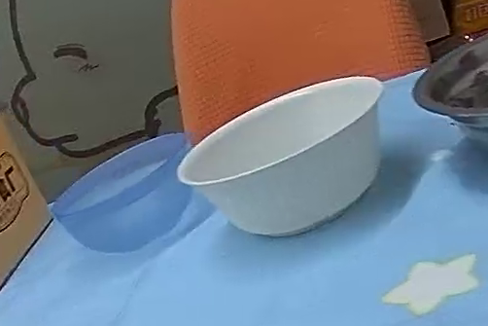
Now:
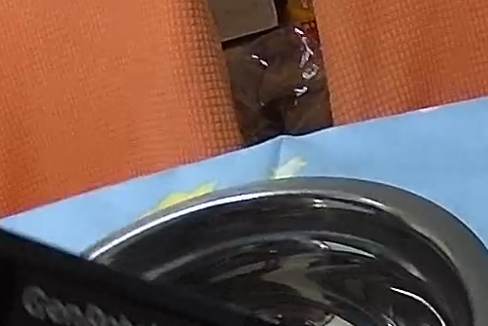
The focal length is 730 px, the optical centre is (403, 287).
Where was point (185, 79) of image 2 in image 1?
[398, 60]
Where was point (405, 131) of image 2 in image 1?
out of view
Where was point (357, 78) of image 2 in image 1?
out of view
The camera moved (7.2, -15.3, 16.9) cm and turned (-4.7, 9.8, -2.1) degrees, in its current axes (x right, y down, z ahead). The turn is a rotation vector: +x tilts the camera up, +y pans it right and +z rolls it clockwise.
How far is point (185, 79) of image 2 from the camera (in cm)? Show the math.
Same point in image 1: (398, 60)
Lens distortion: too large to triangulate
Depth by eye ≈ 67.4 cm
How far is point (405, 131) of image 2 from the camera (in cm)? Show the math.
Same point in image 1: out of view, so can't triangulate
Depth by eye ≈ 30.8 cm
